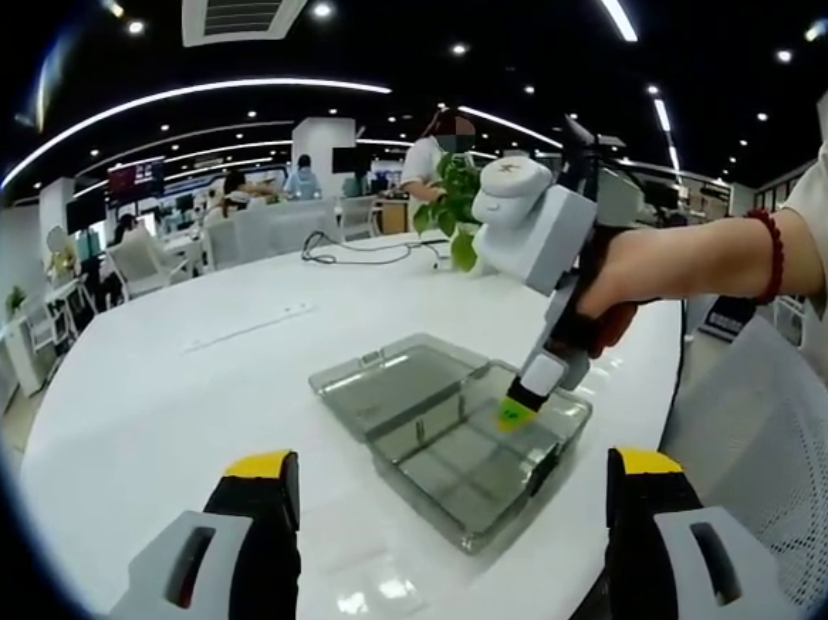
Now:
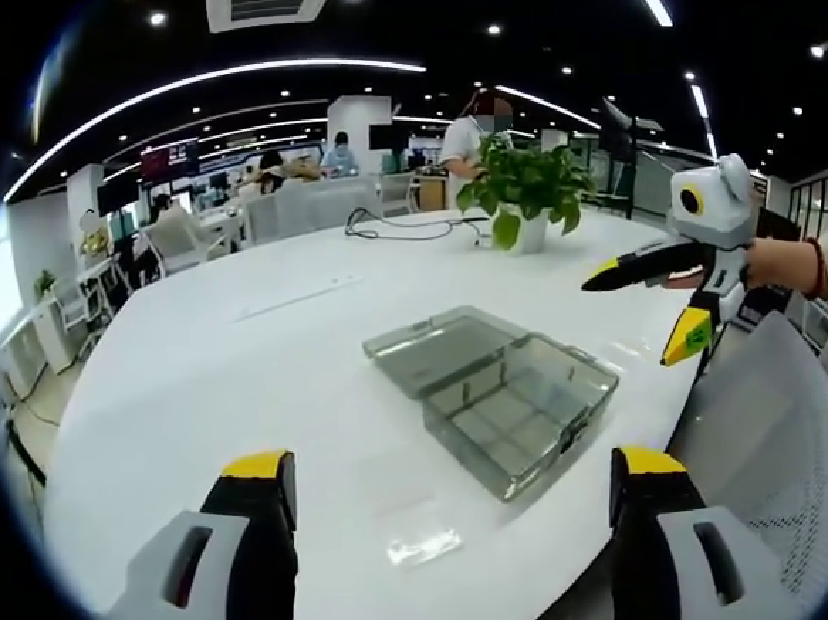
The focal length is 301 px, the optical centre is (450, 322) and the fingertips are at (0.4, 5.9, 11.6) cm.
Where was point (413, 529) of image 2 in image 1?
[369, 584]
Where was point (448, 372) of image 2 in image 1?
[402, 409]
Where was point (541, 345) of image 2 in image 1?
[503, 374]
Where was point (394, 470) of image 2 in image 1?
[343, 520]
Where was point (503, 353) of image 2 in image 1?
[461, 386]
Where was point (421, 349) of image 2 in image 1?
[371, 383]
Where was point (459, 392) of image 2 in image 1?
[412, 432]
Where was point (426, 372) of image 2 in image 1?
[377, 409]
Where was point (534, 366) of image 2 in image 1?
[496, 398]
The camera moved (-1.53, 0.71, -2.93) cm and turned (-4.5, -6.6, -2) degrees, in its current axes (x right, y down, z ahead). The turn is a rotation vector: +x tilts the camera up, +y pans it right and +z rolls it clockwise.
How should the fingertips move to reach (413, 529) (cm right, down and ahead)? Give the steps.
In image 1: (369, 584)
Lens distortion: too large to triangulate
Depth by eye ≈ 18.0 cm
Right of the camera ≈ -2.7 cm
Down from the camera ≈ 15.1 cm
From the fingertips = (right, down, depth) − fingertips = (-2.7, 15.1, 18.0) − (0.4, 5.9, 11.6) = (-3.1, 9.2, 6.4) cm
Between the fingers? no
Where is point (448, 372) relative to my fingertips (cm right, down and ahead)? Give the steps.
In image 1: (402, 409)
Lens distortion: too large to triangulate
Depth by eye ≈ 29.7 cm
Right of the camera = (x − centre x) × depth / focal length = (448 − 450) × 29.7 / 301 = -0.2 cm
Down from the camera = (y − centre y) × depth / focal length = (372 − 322) × 29.7 / 301 = 4.9 cm
From the fingertips = (right, down, depth) − fingertips = (-0.2, 4.9, 29.7) − (0.4, 5.9, 11.6) = (-0.6, -1.0, 18.1) cm
Between the fingers? no
